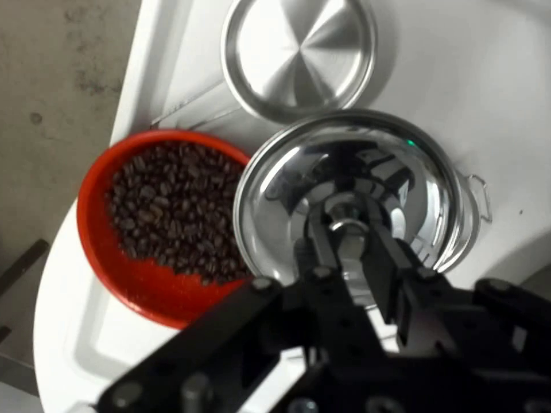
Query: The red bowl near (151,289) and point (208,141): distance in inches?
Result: 5.9
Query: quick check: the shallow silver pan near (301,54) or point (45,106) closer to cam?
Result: shallow silver pan near (301,54)
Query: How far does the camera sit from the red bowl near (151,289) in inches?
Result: 13.6
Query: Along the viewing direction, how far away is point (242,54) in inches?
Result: 10.8
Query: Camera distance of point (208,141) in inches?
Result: 10.4
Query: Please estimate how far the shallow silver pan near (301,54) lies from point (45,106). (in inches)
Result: 42.6
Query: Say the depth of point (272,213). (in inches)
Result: 7.2
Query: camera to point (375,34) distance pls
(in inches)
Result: 10.3
